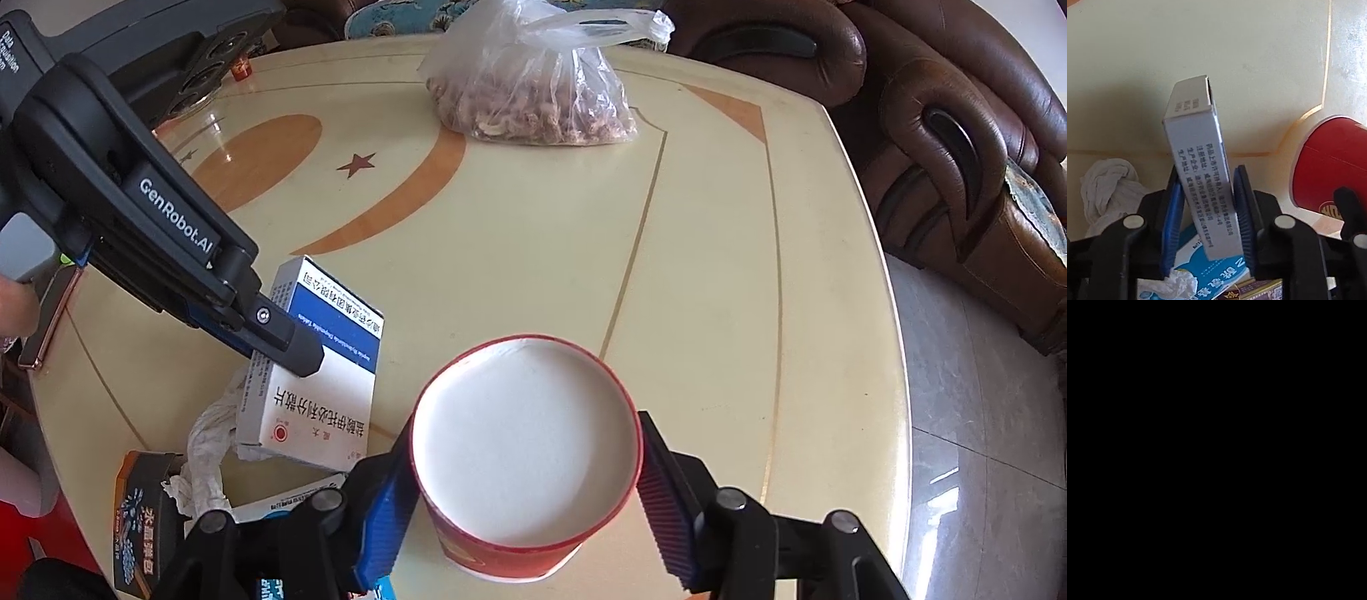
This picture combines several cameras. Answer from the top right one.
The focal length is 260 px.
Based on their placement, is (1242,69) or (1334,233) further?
(1334,233)

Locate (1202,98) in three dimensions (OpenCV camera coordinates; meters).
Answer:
(-0.006, -0.020, 0.102)

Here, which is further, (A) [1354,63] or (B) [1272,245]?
(A) [1354,63]

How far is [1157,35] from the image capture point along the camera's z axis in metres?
0.145

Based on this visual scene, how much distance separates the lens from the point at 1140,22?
139mm

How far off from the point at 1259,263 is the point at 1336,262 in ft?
0.080

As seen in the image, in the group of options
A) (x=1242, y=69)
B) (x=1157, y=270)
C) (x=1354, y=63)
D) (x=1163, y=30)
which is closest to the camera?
(x=1157, y=270)

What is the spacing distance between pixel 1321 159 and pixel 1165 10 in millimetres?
140

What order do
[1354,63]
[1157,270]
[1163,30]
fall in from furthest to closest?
[1354,63], [1163,30], [1157,270]

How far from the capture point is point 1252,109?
0.182 meters

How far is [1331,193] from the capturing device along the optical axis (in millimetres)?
154

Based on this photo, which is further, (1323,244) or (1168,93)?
(1168,93)

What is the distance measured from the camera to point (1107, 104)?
0.146 metres

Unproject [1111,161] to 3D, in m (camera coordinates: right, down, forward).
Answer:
(-0.065, 0.009, 0.152)

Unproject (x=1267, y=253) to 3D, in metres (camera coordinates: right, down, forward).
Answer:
(0.015, 0.031, 0.071)

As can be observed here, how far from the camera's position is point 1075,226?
0.159 m

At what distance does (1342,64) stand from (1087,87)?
20.5 cm

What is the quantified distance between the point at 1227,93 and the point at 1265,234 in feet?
0.378

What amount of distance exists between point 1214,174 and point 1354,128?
11.9 centimetres

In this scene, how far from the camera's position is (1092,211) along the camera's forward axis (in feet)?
0.466

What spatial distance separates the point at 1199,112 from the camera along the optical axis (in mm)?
92

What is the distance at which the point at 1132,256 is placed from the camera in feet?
0.228

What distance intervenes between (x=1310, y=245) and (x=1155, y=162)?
0.122 meters
